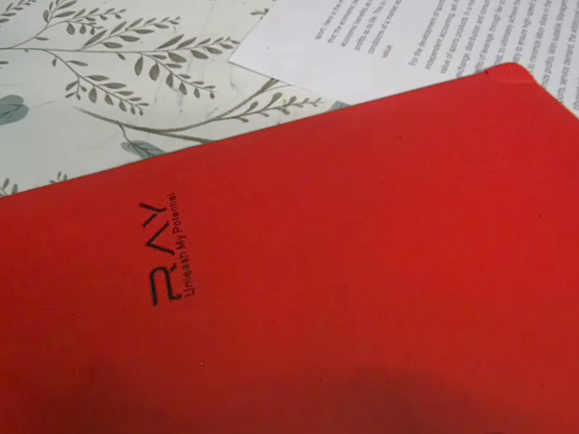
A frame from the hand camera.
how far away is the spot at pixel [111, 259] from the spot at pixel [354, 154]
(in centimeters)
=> about 9.1 cm
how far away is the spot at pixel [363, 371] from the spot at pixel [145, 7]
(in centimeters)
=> about 20.1 cm
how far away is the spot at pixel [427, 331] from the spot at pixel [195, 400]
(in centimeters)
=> about 6.6 cm
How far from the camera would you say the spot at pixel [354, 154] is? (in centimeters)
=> about 17.7 cm
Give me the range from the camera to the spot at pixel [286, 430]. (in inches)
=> about 4.9 in
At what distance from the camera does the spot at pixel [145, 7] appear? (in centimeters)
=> about 24.0 cm
